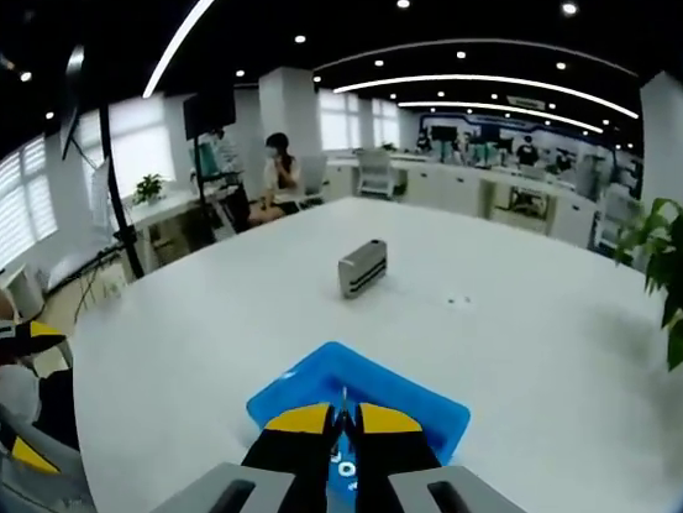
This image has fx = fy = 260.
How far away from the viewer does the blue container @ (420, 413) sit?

209 mm

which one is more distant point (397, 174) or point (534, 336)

point (397, 174)

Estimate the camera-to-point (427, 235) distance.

696 mm

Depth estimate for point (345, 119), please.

5611 mm

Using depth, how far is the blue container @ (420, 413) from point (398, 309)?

204 mm

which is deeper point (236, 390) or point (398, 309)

point (398, 309)

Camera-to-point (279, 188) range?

2254 mm

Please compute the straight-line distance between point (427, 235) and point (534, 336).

432 mm

